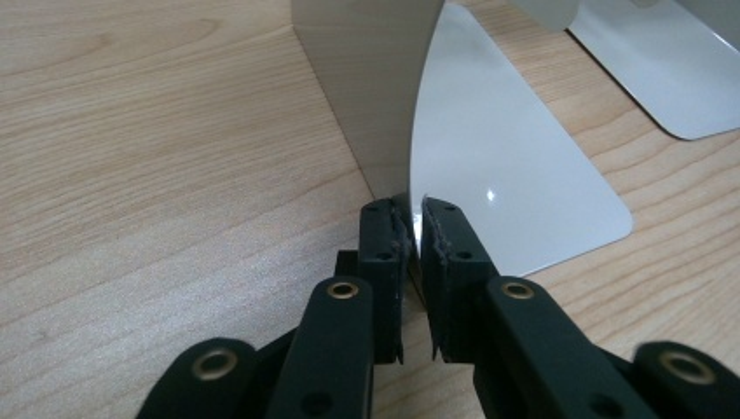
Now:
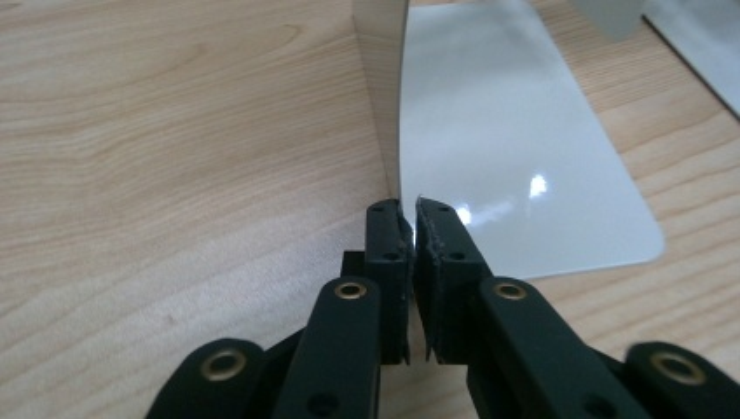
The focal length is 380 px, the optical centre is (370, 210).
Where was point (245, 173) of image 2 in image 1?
[146, 172]
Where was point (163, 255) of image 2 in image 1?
[41, 263]
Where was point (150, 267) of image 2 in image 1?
[24, 277]
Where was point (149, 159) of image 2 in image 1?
[32, 157]
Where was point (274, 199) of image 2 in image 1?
[179, 199]
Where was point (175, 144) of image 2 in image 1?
[66, 140]
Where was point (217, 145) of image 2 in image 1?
[116, 142]
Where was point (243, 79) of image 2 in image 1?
[151, 73]
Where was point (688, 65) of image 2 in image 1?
[596, 71]
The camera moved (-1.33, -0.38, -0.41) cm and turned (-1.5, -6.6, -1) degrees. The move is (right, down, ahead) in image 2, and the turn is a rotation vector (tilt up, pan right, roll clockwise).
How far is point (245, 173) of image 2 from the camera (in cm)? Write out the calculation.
In image 1: (146, 172)
Lens distortion: small
Corrected for the turn = (146, 172) rotated by (1.5, 6.6, 1) degrees = (202, 161)
Disparity in x = 202 − 245 = -43 px
Pixels from centre = 202 − 370 = -168 px
Depth = (focal length × move right − pixels from centre × move ahead) / disparity = (380 × (-1.33) − (-168) × (-0.41)) / (-43) = (-505.4 − 68.88) / (-43) = -574.28 / (-43) = 13.4 cm
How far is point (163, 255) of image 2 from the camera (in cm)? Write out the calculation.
In image 1: (41, 263)
Lens distortion: small
Corrected for the turn = (41, 263) rotated by (1.5, 6.6, 1) degrees = (111, 244)
Disparity in x = 111 − 163 = -52 px
Pixels from centre = 111 − 370 = -259 px
Depth = (focal length × move right − pixels from centre × move ahead) / disparity = (380 × (-1.33) − (-259) × (-0.41)) / (-52) = (-505.4 − 106.19) / (-52) = -611.59 / (-52) = 11.8 cm
